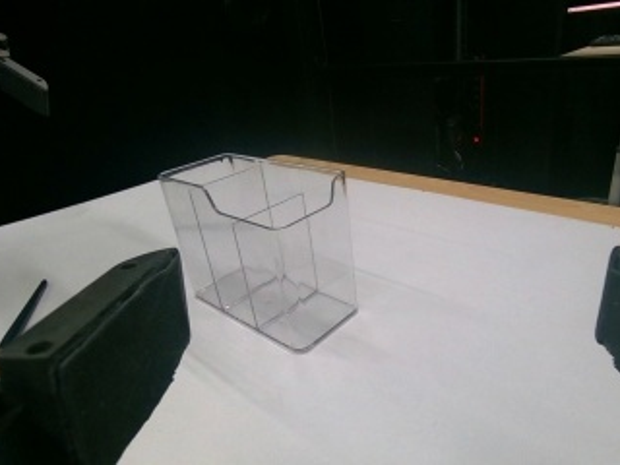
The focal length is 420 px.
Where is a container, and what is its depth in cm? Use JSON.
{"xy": [291, 281], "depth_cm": 24.4}
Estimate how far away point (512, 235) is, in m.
0.382
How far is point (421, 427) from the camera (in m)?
0.209
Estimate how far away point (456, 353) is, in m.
0.253
